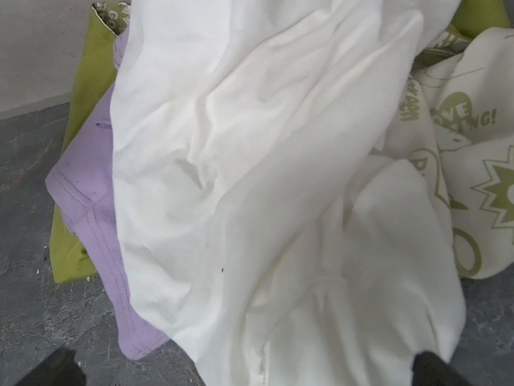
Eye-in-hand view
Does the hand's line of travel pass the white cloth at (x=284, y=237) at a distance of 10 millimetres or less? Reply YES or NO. NO
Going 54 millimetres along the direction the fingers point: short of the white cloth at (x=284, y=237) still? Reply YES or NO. YES
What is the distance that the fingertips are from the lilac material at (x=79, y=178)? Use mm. 239
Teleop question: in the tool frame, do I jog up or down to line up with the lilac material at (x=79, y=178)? down
